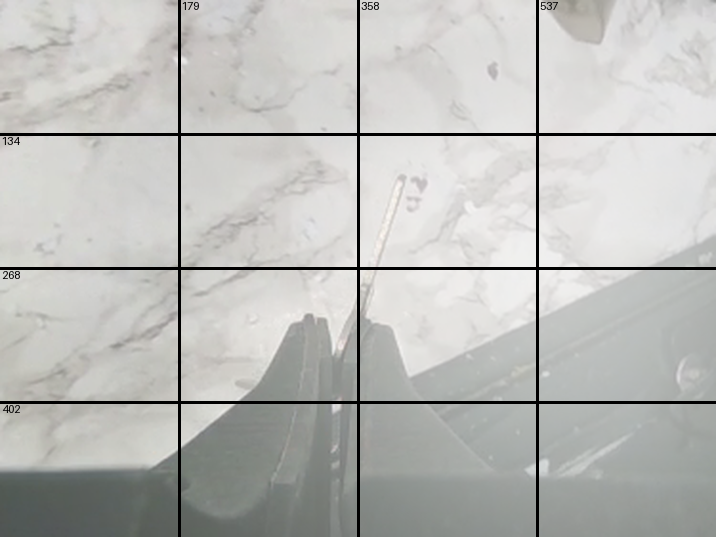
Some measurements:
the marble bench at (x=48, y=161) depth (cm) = 30.1
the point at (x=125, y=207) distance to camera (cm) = 31.6
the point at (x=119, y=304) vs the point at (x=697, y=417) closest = point at (x=119, y=304)
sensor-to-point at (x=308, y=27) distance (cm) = 35.2
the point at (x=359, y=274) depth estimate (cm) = 36.9
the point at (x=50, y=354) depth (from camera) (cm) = 30.4
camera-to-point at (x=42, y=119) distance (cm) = 29.9
